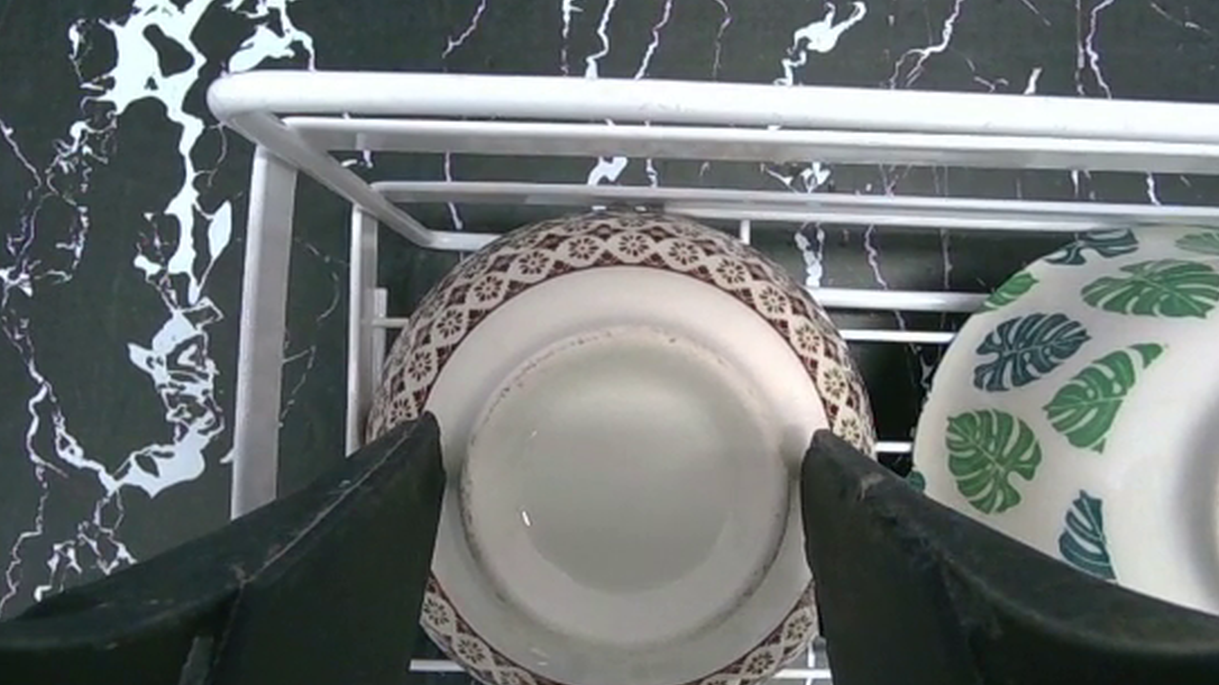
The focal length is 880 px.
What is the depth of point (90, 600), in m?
0.076
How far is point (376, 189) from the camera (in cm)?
19.1
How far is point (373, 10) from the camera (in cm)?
25.4
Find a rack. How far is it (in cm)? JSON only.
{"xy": [627, 115], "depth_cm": 11.1}
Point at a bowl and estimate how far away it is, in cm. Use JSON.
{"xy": [627, 373], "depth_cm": 13.6}
